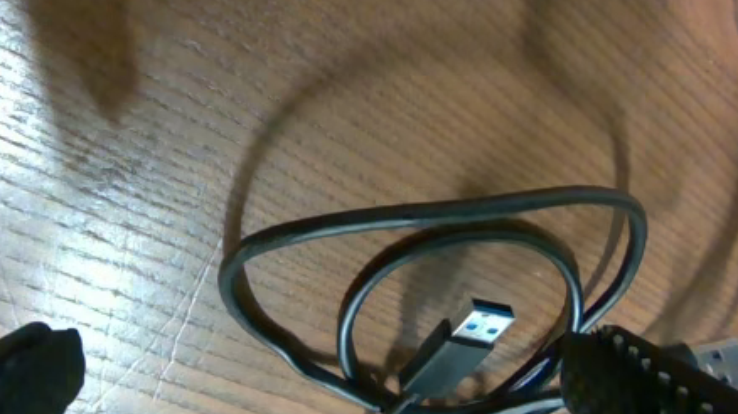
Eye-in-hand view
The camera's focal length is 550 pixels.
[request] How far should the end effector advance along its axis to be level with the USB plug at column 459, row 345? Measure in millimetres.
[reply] 61 mm
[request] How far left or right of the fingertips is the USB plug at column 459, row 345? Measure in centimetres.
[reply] 4.3 cm to the right
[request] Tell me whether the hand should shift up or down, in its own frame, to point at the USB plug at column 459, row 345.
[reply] down
